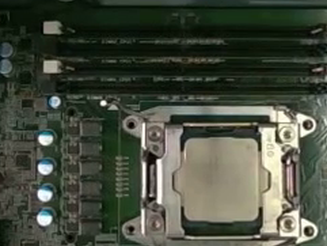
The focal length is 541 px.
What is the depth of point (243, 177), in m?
0.279
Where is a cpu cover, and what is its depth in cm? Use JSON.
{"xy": [228, 136], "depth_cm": 28.3}
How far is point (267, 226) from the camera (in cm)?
27.9
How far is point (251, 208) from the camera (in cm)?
27.8
